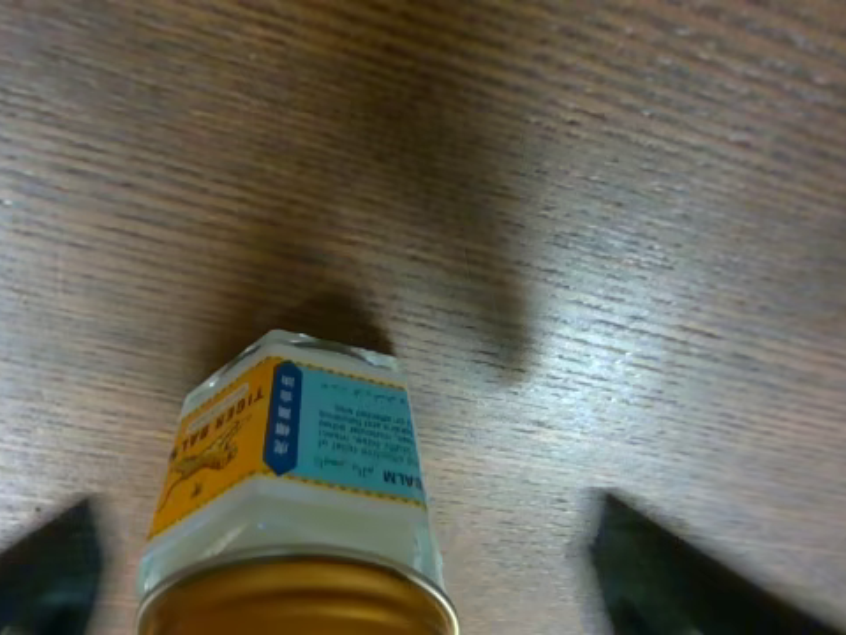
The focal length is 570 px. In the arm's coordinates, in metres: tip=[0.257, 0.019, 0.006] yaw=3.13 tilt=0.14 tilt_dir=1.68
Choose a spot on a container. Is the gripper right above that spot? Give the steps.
Container: at (289, 552)
Where the gripper would land: (347, 434)
Offset right in the image ≈ -0.006 m
Offset up in the image ≈ 0.026 m, after correcting for the viewing angle (in raw pixels, the point is below the landing spot)
Image right, in the arm's axes = (cos(yaw), sin(yaw)) = (cos(3.13), sin(3.13)) = (-1.000, 0.012)
Image up, in the arm's axes = (-sin(yaw), cos(yaw)) = (-0.012, -1.000)
Move = offset right × image right + offset up × image up = -0.006 × (-1.000, 0.012) + 0.026 × (-0.012, -1.000) = (0.006, -0.026) m
Target = tip + move = (0.257, 0.019) + (0.006, -0.026) = (0.263, -0.007) m
Distance to move = √(0.006² + (-0.026)²) = 0.027 m
Lined up (within 0.02 m)? 0.027 ≥ 0.02, so no
